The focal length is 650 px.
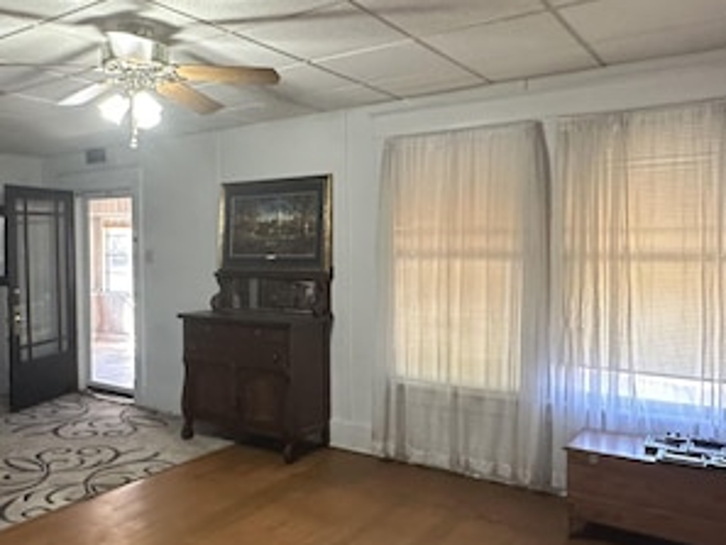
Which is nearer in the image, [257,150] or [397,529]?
[397,529]

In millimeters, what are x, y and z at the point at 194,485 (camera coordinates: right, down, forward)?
(-1093, 1340, 3964)

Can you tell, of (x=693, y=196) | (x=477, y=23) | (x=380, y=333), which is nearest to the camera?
(x=477, y=23)

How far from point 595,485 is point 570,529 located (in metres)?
0.28

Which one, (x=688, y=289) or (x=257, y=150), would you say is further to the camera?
(x=257, y=150)

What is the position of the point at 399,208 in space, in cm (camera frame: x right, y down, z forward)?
(21, -44, 454)

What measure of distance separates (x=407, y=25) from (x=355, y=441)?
9.86 ft

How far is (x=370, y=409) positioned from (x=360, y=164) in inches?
69.9

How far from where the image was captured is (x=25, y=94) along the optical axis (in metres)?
3.83

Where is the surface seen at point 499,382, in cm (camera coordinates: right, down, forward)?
(81, 69, 423)

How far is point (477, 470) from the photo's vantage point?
4331mm

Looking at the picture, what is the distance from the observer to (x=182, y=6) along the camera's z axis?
2.55 meters

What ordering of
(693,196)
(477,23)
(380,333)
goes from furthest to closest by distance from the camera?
(380,333)
(693,196)
(477,23)

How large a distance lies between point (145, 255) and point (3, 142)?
1656 mm

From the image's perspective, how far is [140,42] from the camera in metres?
2.84

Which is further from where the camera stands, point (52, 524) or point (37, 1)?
point (52, 524)

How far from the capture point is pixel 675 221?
370 centimetres

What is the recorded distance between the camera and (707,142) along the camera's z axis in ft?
11.9

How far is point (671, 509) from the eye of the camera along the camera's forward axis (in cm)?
330

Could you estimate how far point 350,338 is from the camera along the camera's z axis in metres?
4.83

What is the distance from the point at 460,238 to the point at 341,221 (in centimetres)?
96

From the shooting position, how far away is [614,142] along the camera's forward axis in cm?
383

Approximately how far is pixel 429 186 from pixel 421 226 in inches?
10.4
